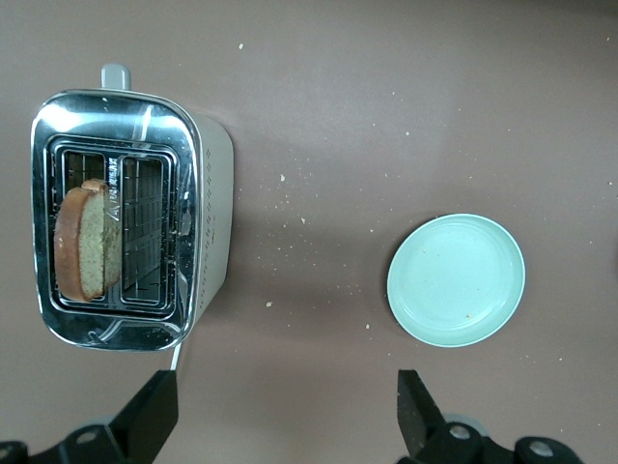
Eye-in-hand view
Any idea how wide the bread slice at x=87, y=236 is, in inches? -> 2.3
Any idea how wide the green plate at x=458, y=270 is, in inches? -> 7.9
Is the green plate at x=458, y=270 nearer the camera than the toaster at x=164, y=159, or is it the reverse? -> toaster
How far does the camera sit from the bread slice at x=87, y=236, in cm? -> 31.1
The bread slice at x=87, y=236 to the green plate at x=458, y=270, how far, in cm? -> 46.6
